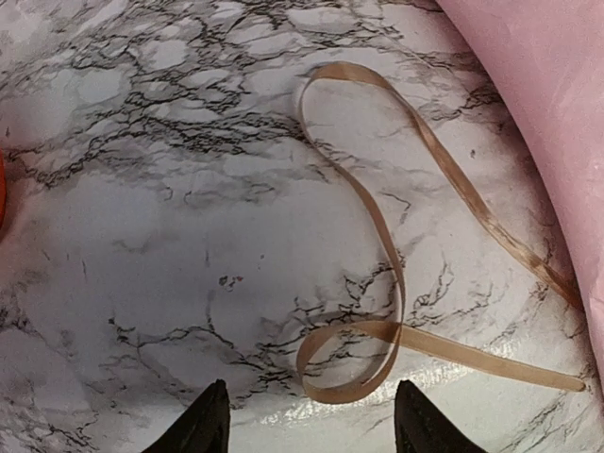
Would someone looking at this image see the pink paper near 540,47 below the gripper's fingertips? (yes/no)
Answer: No.
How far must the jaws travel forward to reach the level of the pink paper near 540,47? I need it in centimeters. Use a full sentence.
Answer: Looking down the gripper's axis, the fingertips are behind the pink paper near 540,47 by 7.3 cm.
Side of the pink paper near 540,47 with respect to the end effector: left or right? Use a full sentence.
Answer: In this image, the pink paper near 540,47 sits on the gripper's right.
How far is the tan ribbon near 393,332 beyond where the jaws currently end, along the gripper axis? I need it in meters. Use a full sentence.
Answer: Depth-wise, along the approach, the tan ribbon near 393,332 lies in front of the fingers by 0.048 m.
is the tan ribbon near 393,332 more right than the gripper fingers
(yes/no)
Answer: yes
